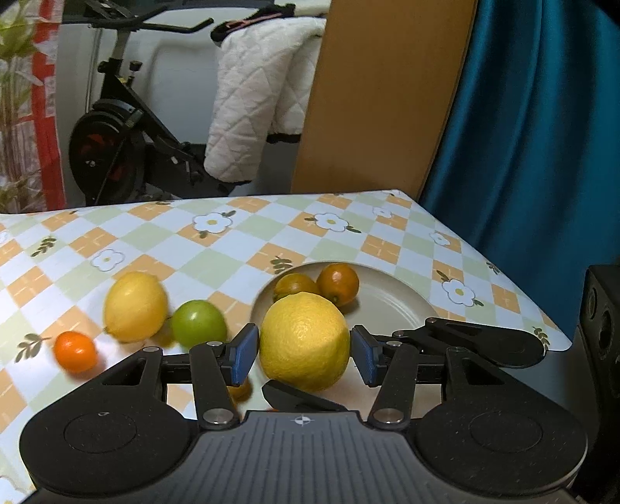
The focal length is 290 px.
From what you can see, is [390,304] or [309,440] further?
[390,304]

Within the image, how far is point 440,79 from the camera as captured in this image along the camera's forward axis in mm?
487

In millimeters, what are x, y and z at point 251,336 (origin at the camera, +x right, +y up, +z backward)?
(-25, -35, -134)

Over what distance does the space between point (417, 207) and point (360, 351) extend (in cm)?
52.0

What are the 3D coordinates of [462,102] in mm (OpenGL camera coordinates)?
(351, 354, -498)

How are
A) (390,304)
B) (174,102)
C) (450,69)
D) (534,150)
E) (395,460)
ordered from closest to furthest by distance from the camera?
(395,460), (390,304), (534,150), (450,69), (174,102)

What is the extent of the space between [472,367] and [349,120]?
0.60 meters

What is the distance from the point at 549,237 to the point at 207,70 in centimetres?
131.9

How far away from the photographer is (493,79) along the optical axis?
435 mm

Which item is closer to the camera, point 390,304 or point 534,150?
point 390,304

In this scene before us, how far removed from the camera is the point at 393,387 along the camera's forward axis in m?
0.07

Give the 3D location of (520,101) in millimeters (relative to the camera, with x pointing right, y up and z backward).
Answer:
(459, 342, -412)

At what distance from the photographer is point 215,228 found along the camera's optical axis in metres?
0.38

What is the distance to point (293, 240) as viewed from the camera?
39.0cm

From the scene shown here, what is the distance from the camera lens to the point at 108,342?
21.0 centimetres

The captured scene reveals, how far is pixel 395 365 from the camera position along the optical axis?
0.09m

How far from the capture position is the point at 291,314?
150mm

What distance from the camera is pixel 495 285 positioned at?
1.284ft

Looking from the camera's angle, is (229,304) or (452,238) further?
(452,238)

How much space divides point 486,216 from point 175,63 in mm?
1322

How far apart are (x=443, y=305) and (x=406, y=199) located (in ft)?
1.11

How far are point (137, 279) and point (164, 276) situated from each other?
0.273ft

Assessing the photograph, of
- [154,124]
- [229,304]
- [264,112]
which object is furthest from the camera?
[154,124]
